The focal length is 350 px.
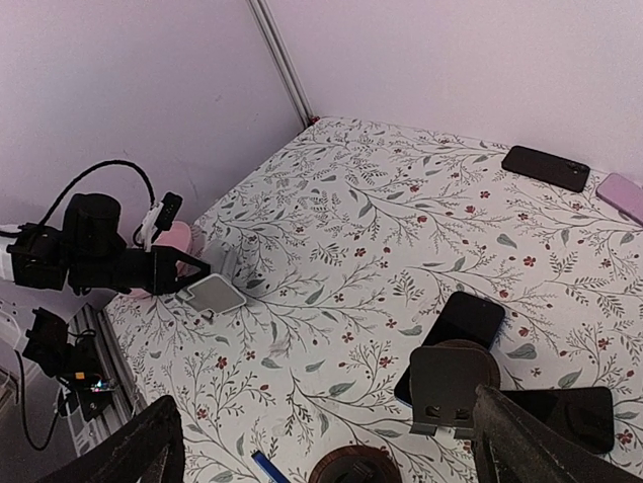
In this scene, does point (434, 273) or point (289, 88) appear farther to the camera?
point (289, 88)

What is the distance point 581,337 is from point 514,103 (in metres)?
0.382

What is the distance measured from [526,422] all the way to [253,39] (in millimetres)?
875

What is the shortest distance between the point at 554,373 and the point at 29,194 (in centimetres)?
88.3

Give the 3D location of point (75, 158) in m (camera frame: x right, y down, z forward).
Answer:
(-0.498, -0.167, 0.561)

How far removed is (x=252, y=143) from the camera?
836 millimetres

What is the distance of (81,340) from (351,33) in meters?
0.830

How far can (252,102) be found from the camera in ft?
2.605

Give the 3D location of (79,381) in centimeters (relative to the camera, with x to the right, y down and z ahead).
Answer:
(-40.8, 23.6, 45.0)

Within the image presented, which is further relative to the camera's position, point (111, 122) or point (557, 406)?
point (111, 122)

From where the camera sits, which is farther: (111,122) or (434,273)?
(111,122)

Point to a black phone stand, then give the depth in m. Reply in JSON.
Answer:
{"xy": [452, 386], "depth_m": 0.263}

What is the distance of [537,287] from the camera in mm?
353

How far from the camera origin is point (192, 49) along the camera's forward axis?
2.111 ft

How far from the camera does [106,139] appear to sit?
1.948 feet

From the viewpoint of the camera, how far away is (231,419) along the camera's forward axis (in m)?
0.373

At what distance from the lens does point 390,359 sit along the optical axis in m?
0.365

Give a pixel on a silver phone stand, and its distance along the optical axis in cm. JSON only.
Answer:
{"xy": [213, 294], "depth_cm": 47.2}

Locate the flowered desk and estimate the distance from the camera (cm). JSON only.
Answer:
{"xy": [352, 212], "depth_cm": 55.9}

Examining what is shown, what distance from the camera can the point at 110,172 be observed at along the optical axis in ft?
2.043

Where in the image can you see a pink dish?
(178, 240)
